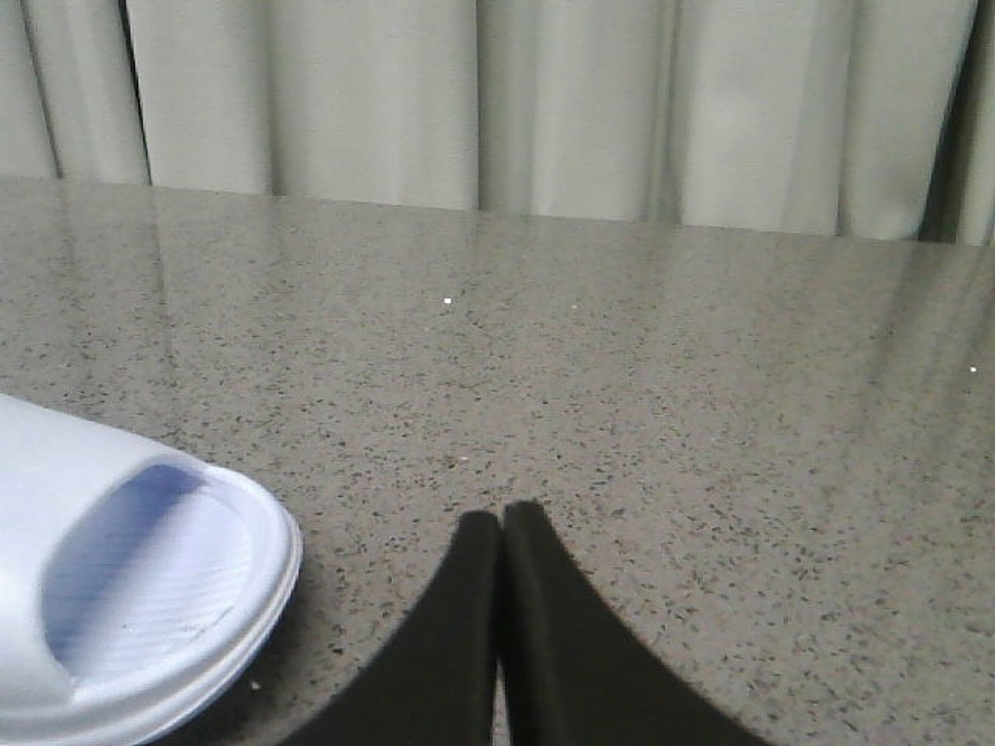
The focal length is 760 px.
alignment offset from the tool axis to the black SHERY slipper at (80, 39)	not found
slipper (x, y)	(126, 591)
